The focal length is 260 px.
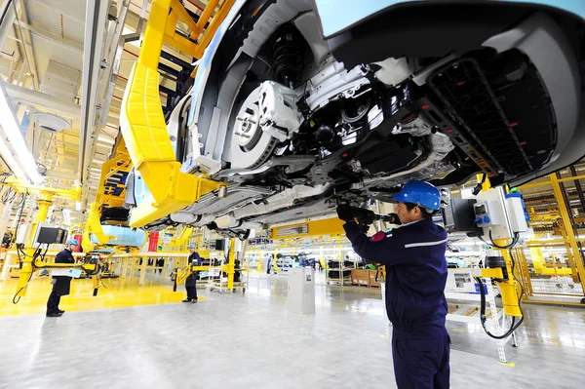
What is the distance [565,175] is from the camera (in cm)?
1018

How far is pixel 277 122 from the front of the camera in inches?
57.2

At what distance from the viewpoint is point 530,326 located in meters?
5.06

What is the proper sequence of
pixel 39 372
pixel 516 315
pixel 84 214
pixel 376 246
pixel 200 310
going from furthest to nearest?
pixel 84 214, pixel 200 310, pixel 516 315, pixel 39 372, pixel 376 246

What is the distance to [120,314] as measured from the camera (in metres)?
5.82

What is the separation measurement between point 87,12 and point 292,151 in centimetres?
205

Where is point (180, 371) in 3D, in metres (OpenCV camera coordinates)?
(-1.18, 1.87, 2.80)

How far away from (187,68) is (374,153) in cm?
323

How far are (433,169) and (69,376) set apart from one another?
154 inches

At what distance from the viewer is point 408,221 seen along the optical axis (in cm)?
182

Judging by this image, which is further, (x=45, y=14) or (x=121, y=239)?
(x=121, y=239)

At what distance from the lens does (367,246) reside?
1717 mm

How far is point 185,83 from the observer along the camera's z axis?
346 centimetres

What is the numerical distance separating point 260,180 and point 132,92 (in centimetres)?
131

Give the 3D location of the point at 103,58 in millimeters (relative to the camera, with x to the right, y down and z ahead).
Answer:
(-2043, -1467, 2869)

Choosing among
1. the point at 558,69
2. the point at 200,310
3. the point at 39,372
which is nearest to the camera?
the point at 558,69

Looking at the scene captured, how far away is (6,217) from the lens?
9.70 metres

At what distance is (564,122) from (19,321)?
7.85 metres

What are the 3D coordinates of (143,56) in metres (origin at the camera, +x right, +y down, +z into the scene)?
(-1.36, -1.26, 2.42)

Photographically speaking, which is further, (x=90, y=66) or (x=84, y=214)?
(x=84, y=214)

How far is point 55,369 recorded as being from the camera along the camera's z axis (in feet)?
9.27

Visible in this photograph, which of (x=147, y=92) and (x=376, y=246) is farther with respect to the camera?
(x=147, y=92)

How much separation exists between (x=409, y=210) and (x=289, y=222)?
2.69 m
